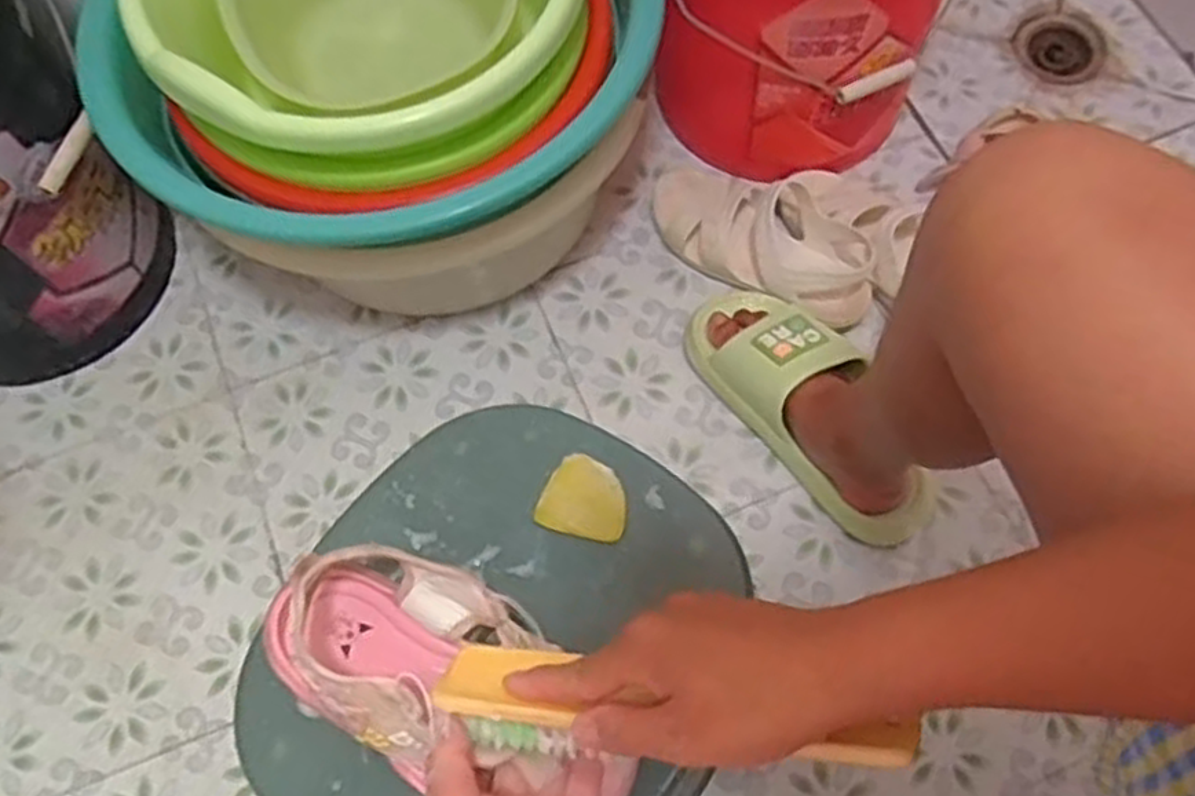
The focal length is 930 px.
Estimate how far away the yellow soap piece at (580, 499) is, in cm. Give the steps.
Opposite edges: (534, 507), (627, 506)
Real size ≈ 5.3 cm
Size in pixels = sqrt((627 - 534)^2 + (507 - 506)^2) = 93 px
Depth = focal length * real size / size in pixels = 930 * 5.3 / 93 = 53.0 cm
